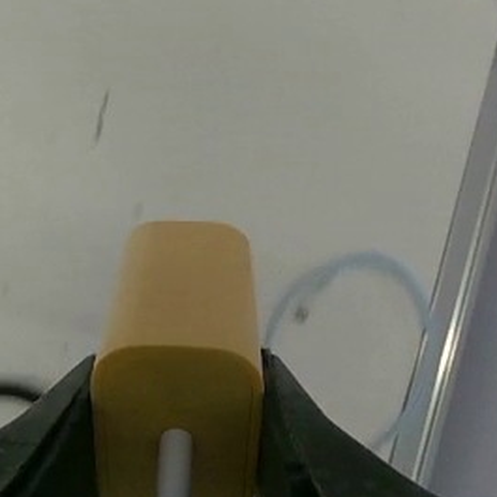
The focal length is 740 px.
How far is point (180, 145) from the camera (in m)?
0.369
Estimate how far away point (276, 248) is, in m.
0.406
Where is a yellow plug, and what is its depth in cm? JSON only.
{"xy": [177, 323], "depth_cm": 12.0}
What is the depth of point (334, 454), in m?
0.090
